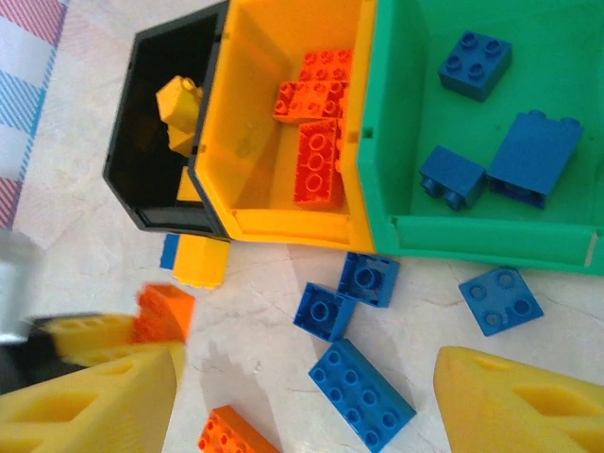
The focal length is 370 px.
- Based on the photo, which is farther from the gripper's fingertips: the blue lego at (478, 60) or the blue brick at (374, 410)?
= blue lego
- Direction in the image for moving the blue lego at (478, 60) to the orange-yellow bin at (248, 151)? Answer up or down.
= down
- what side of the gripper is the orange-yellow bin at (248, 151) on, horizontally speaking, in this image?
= left
